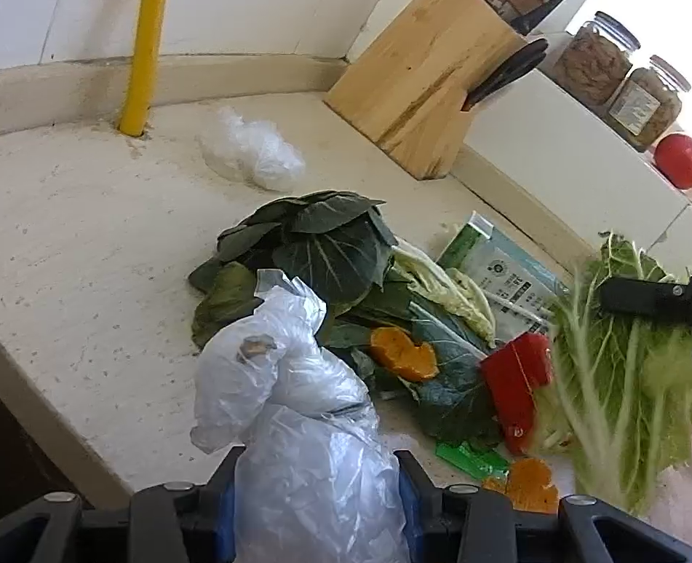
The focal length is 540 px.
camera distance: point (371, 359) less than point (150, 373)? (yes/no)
no
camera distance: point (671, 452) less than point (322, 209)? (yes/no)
yes
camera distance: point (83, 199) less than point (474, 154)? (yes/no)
yes
